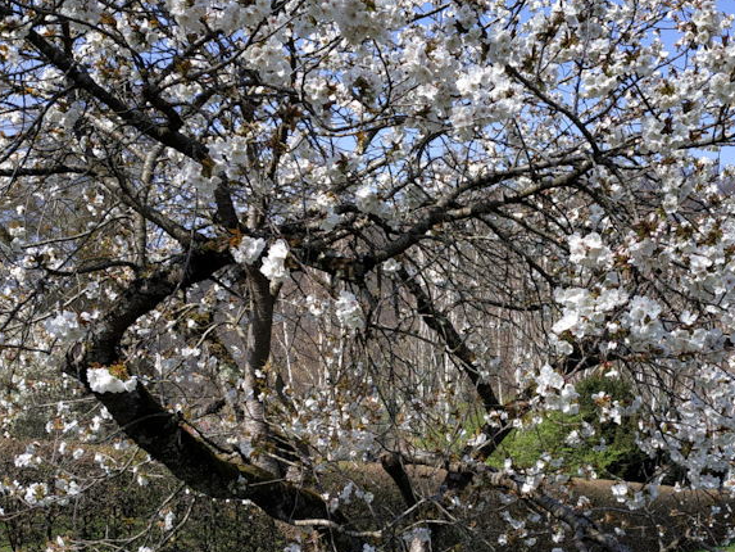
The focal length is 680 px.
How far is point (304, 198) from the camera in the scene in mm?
2733

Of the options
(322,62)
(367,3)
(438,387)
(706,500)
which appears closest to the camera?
(367,3)

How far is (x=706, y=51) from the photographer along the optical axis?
2453mm

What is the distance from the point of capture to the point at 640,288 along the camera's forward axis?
246cm

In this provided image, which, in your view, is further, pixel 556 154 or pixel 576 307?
pixel 556 154

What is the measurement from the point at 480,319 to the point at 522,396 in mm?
1973

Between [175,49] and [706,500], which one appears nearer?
[175,49]

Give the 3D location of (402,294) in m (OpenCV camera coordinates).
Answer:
(0.21, 0.11, 4.00)

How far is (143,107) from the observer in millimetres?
2541

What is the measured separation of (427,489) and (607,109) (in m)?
3.34

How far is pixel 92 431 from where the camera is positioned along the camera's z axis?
14.5ft

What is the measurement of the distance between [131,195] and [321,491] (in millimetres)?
1983

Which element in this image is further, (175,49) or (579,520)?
(175,49)

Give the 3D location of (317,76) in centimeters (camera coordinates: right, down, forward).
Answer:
(-25, -104, 375)

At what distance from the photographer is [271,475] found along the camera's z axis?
342 centimetres

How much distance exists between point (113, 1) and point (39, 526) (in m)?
4.02

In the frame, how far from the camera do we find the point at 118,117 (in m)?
2.87

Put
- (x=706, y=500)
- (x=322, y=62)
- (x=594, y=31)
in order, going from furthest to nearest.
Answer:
(x=706, y=500)
(x=322, y=62)
(x=594, y=31)

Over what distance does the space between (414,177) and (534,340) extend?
3.40ft

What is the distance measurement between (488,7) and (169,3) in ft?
4.03

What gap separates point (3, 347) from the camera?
2.61m

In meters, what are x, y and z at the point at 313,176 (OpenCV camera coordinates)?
(-0.18, -0.35, 2.54)

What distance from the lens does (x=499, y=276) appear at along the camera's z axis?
13.9ft
